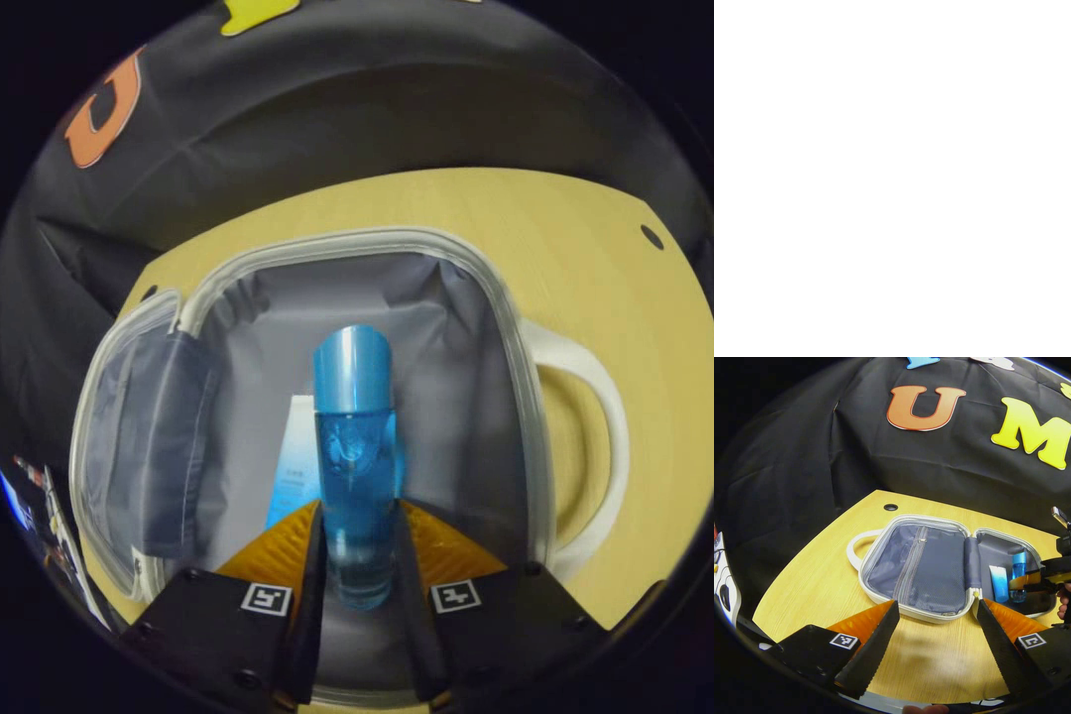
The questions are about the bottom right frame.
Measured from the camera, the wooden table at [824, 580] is 12.9in away.
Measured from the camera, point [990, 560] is 14.5in away.
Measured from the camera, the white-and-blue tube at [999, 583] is 11.3in away.
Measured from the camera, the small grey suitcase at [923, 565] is 12.5in away.
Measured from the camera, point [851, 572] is 13.8in away.
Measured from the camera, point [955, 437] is 17.8in away.
